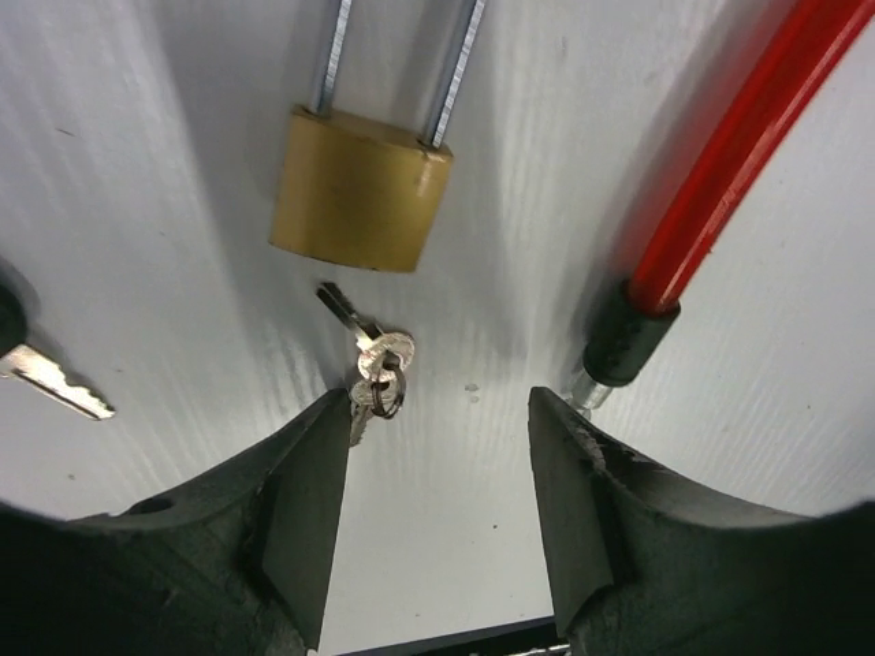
If you scatter-plot the objects' pixel coordinates on matplotlib's default y-up axes without inverting them, which of the key near x=22, y=362 or the brass padlock is plotted lower? -> the brass padlock
If you sort the key near x=22, y=362 and the brass padlock by x ascending, which is at index 0, the brass padlock or the key near x=22, y=362? -> the key
Suppose an object were set at the exact midpoint of the key near x=22, y=362 and the brass padlock. Would it show up right of the key near x=22, y=362 in the image? -> yes
